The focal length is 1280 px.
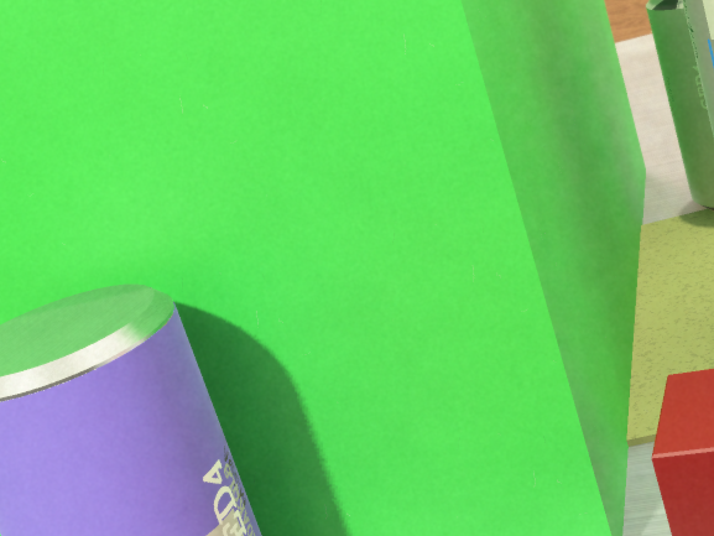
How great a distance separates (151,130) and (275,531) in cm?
13.2

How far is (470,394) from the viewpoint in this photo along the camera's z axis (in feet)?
1.203

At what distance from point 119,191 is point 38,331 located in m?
0.048

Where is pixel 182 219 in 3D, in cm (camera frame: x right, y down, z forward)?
(-5.0, -1.4, 36.7)

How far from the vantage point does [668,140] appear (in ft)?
2.563

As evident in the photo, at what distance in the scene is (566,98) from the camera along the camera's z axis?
0.477m

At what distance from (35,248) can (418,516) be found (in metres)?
0.140

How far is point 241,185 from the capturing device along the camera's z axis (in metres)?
0.359

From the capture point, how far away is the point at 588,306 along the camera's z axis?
1.386 feet

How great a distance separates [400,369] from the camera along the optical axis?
369mm

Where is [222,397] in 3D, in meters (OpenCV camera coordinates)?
(-0.041, 0.039, 0.386)

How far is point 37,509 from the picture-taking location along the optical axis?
326 millimetres

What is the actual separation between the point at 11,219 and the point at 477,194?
140 mm

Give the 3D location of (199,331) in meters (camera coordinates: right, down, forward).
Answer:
(-0.047, 0.019, 0.379)

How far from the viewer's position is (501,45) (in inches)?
14.54

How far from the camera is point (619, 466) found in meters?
0.414
